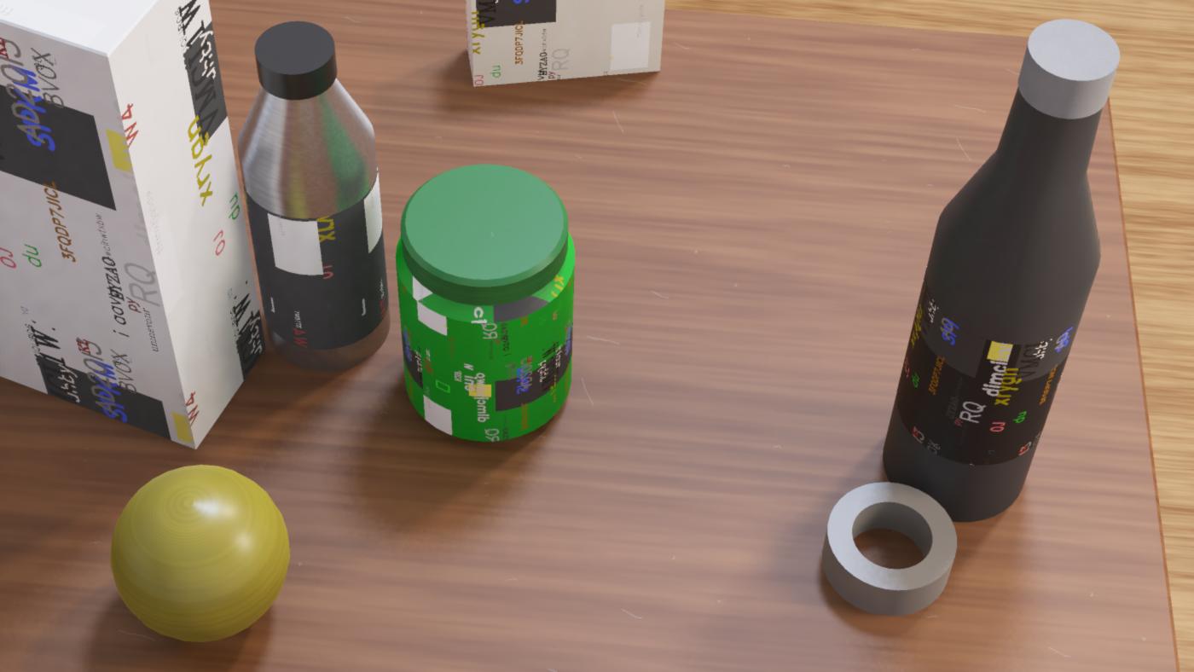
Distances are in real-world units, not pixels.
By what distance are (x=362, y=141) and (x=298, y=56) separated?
0.157 feet

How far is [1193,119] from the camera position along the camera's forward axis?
2142 millimetres

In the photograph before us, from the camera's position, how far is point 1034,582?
771 millimetres

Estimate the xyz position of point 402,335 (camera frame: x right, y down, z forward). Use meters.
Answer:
(-0.080, 0.000, 0.787)

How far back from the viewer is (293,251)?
771 millimetres

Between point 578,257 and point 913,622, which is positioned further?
point 578,257

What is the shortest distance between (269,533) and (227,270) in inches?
4.67

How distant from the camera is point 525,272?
2.405 feet

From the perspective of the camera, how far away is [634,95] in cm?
94.6

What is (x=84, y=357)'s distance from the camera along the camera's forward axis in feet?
2.566

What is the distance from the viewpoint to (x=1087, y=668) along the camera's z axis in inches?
29.38

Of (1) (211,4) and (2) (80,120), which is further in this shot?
(1) (211,4)

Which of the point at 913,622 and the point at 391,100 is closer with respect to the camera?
the point at 913,622

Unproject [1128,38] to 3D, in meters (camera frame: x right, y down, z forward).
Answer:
(0.617, -0.345, 2.227)

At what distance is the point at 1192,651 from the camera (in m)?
1.704

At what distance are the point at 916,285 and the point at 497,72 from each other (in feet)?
0.760

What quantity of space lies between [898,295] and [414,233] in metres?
0.242
